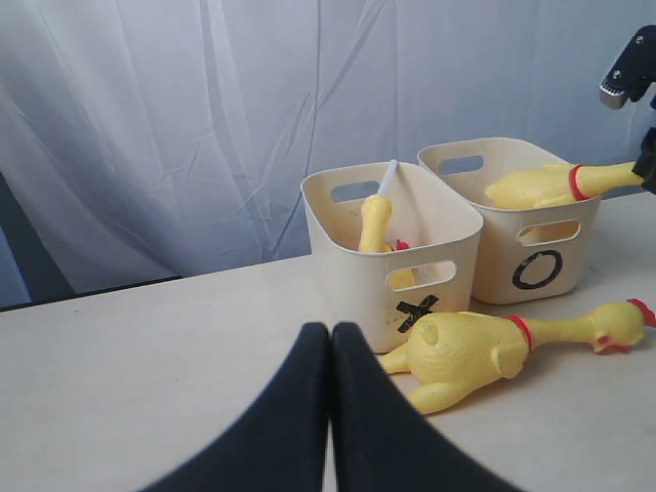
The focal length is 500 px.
the spot at x=456, y=85 distance from lens: 86.7 centimetres
the spot at x=75, y=383 or the spot at x=206, y=163 farther away: the spot at x=206, y=163
further back: the spot at x=433, y=49 or the spot at x=26, y=300: the spot at x=26, y=300
the spot at x=314, y=141 depth (from camera): 85.6 centimetres
